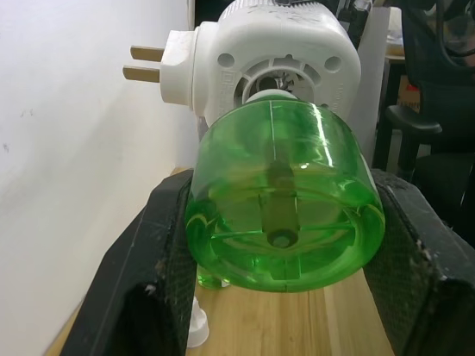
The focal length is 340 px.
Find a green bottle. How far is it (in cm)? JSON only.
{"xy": [285, 217], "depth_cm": 6.8}
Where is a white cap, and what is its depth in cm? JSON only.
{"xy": [197, 338], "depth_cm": 26.3}
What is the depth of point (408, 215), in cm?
6.7
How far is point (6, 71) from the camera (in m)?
0.240
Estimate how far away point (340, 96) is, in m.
0.118
